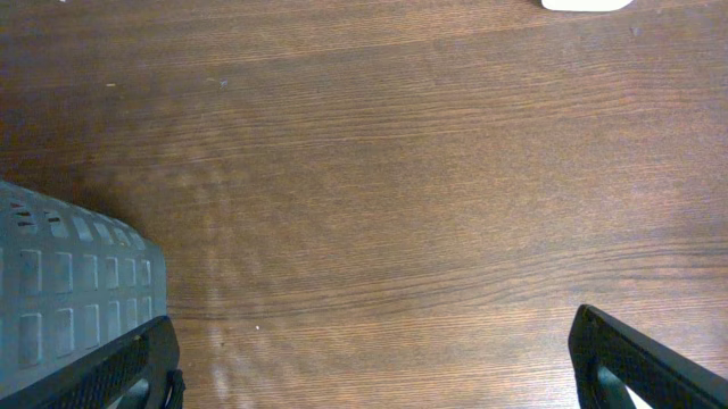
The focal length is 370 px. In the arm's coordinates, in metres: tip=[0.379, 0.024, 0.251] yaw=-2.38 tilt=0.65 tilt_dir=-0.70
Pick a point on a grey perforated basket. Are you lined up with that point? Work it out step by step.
Grey perforated basket: pixel (82, 268)
Going straight down, the gripper lands at: (384, 293)
Gap right in the image ≈ -0.195 m
Gap up in the image ≈ 0.017 m
Image right, in the arm's axes = (cos(yaw), sin(yaw)) = (cos(-2.38), sin(-2.38)) = (-0.724, -0.690)
Image up, in the arm's axes = (-sin(yaw), cos(yaw)) = (0.690, -0.724)
Move = gap right · image right + gap up · image up = -0.195 · (-0.724, -0.690) + 0.017 · (0.690, -0.724) = (0.153, 0.122) m
Target = tip + move = (0.379, 0.024) + (0.153, 0.122) = (0.532, 0.146) m
Distance to move = √(0.153² + 0.122²) = 0.196 m
Lined up (within 0.02 m)? 0.196 ≥ 0.02, so no
